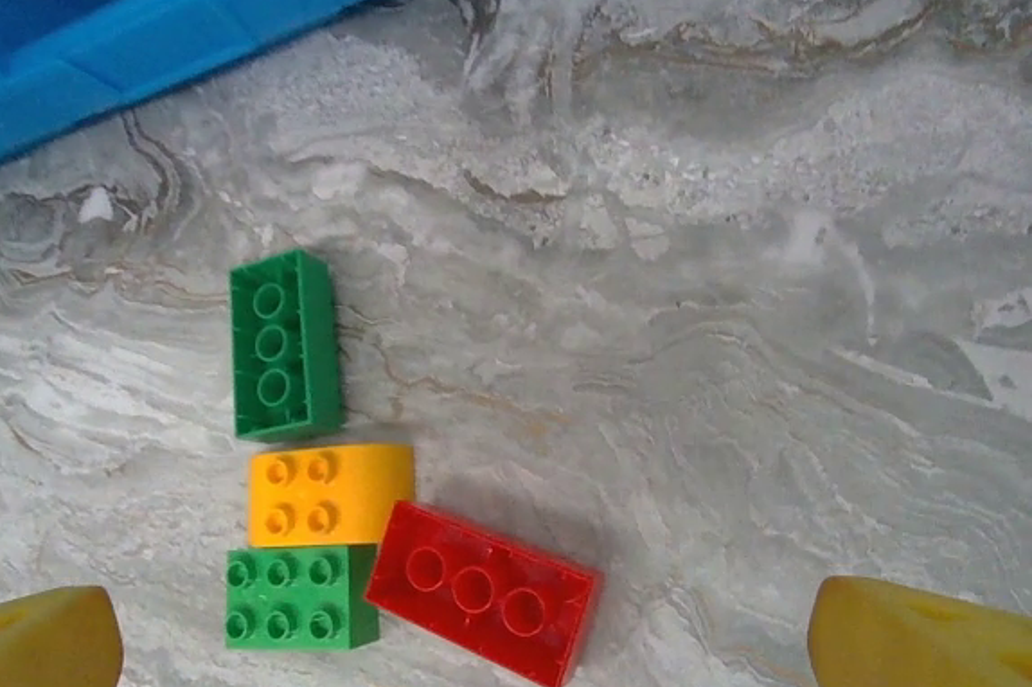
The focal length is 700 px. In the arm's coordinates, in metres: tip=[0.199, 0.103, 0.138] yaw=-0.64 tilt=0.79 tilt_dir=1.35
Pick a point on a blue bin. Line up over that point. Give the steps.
Blue bin: at (27, 63)
Spot straight below the gripper: (631, 571)
Error right in the image ~ -0.214 m
Error up in the image ~ 0.200 m
Image right, in the arm's axes = (cos(yaw), sin(yaw)) = (cos(-0.64), sin(-0.64)) = (0.802, -0.597)
Image up, in the arm's axes = (-sin(yaw), cos(yaw)) = (0.597, 0.802)
Move = error right * image right + error up * image up = -0.214 * (0.802, -0.597) + 0.200 * (0.597, 0.802) = (-0.052, 0.288) m
Target = tip + move = (0.199, 0.103) + (-0.052, 0.288) = (0.147, 0.391) m
Distance to move = sqrt((-0.052)**2 + 0.288**2) = 0.293 m
Lined up already (within 0.02 m)? 0.293 >= 0.02, so no
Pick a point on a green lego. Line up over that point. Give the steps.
Green lego: at (290, 597)
Spot straight below the gripper: (631, 571)
Error right in the image ~ -0.106 m
Error up in the image ~ -0.007 m
Image right, in the arm's axes = (cos(yaw), sin(yaw)) = (cos(-0.64), sin(-0.64)) = (0.802, -0.597)
Image up, in the arm's axes = (-sin(yaw), cos(yaw)) = (0.597, 0.802)
Move = error right * image right + error up * image up = -0.106 * (0.802, -0.597) + (-0.007) * (0.597, 0.802) = (-0.089, 0.058) m
Target = tip + move = (0.199, 0.103) + (-0.089, 0.058) = (0.110, 0.161) m
Distance to move = sqrt((-0.089)**2 + 0.058**2) = 0.106 m
Lined up already (within 0.02 m)? 0.106 >= 0.02, so no
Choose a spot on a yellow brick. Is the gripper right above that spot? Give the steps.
Yellow brick: at (326, 495)
Spot straight below the gripper: (631, 571)
Error right in the image ~ -0.093 m
Error up in the image ~ 0.026 m
Image right, in the arm's axes = (cos(yaw), sin(yaw)) = (cos(-0.64), sin(-0.64)) = (0.802, -0.597)
Image up, in the arm's axes = (-sin(yaw), cos(yaw)) = (0.597, 0.802)
Move = error right * image right + error up * image up = -0.093 * (0.802, -0.597) + 0.026 * (0.597, 0.802) = (-0.059, 0.076) m
Target = tip + move = (0.199, 0.103) + (-0.059, 0.076) = (0.140, 0.179) m
Distance to move = sqrt((-0.059)**2 + 0.076**2) = 0.096 m
Lined up (within 0.02 m)? 0.096 >= 0.02, so no
